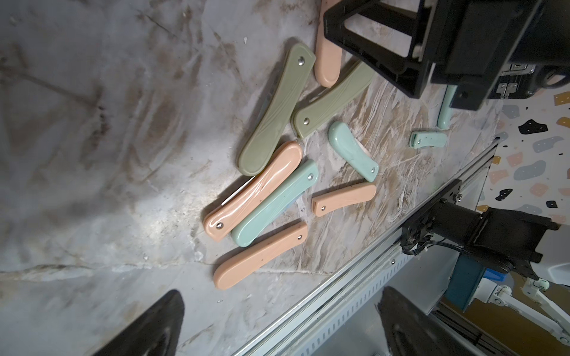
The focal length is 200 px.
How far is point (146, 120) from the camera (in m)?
0.116
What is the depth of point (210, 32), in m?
0.119
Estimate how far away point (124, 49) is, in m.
0.102
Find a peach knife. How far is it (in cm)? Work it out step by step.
Position in the image: (244, 263)
Edges: (214, 282), (307, 225)
Apparent span = √((307 − 214)² + (282 − 225)²) = 109 px
Real span ≈ 9.7 cm
Depth = focal length × real span / apparent span = 200 × 9.7 / 109 = 17.8 cm
